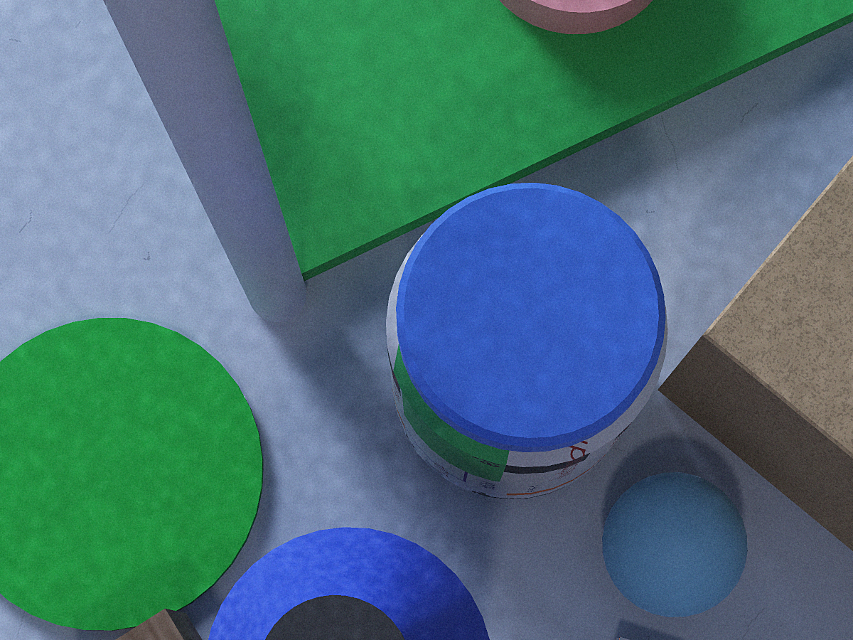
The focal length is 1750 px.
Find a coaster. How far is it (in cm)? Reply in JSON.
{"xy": [121, 473], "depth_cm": 54.1}
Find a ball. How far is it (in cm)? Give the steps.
Position in the image: (674, 545)
Opposite edges: (642, 480), (707, 609)
Span in pixels = √((707 − 642)² + (609 − 480)²) = 144 px
Real span ≈ 4.2 cm
Distance from the camera = focal length × real span ÷ span in pixels = 1750 × 4.2 ÷ 144 = 51.0 cm
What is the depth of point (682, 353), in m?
0.553
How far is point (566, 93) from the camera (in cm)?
55.8
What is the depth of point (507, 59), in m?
0.560
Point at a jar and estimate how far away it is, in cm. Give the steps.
Position in the image: (524, 338)
Opposite edges: (412, 248), (627, 426)
Span in pixels = √((627 − 412)² + (426 − 248)²) = 279 px
Real span ≈ 7.3 cm
Distance from the camera = focal length × real span ÷ span in pixels = 1750 × 7.3 ÷ 279 = 45.8 cm
